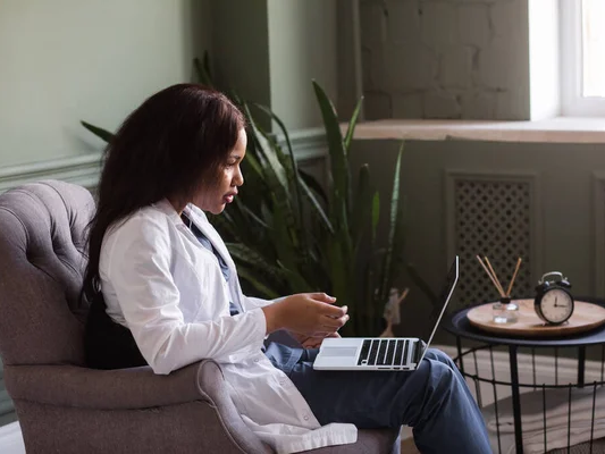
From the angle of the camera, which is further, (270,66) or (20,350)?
(270,66)

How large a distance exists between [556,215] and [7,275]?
1.87 m

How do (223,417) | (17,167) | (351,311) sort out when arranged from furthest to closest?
(351,311)
(17,167)
(223,417)

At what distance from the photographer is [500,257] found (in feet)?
11.5

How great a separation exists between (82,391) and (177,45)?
1.56 meters

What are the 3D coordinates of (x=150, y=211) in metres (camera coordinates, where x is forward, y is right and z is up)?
(2.04, -0.28, 0.03)

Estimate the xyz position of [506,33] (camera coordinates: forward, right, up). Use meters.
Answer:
(3.53, 0.66, 0.62)

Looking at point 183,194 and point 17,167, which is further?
point 17,167

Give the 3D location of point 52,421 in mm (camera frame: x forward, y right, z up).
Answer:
(2113, -479, -373)

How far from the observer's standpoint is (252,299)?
243 centimetres

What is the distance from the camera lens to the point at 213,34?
138 inches

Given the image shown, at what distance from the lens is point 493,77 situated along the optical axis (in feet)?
11.8

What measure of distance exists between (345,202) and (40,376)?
1.43 meters

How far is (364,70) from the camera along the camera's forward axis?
150 inches

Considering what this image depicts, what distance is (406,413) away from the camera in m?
2.18

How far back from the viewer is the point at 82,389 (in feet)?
6.71

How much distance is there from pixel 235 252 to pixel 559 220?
40.5 inches

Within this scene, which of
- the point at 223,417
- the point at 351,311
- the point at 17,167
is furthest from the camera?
the point at 351,311

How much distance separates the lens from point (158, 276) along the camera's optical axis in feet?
6.43

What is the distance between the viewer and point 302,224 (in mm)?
3266

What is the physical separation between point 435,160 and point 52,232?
1610mm

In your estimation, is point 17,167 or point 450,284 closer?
point 450,284

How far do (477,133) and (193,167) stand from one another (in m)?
1.58
